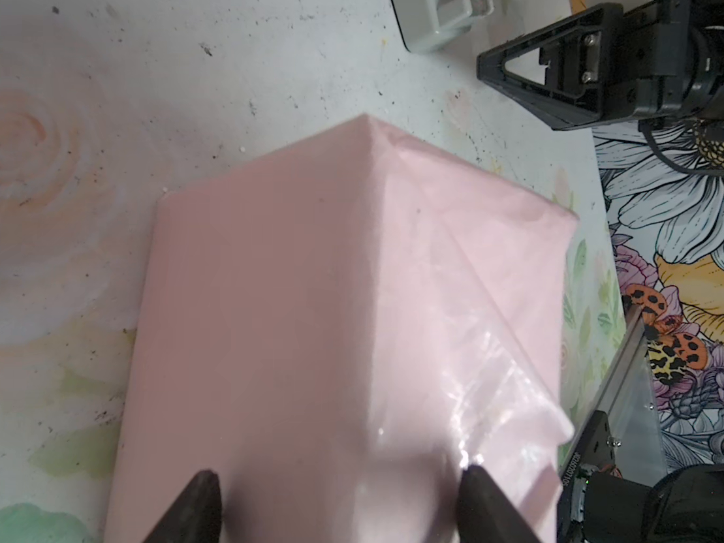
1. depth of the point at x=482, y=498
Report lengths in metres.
Around 0.086 metres.
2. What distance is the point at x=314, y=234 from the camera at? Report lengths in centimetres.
Around 9.3 centimetres.
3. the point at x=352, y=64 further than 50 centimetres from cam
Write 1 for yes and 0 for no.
0
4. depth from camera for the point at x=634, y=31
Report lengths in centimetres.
Around 26.6 centimetres.
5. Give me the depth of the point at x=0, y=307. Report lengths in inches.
Around 5.5 inches.
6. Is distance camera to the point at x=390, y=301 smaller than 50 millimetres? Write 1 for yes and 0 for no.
0
